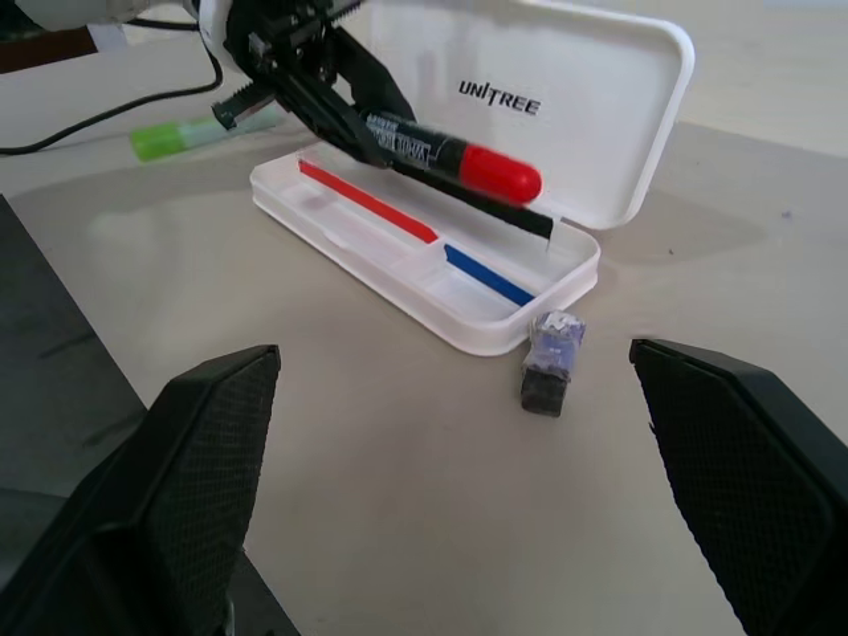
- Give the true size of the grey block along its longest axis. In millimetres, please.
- 40 millimeters.
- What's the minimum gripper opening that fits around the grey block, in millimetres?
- 16 millimeters.
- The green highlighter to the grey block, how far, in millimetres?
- 324 millimeters.
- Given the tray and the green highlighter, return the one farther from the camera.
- The green highlighter.
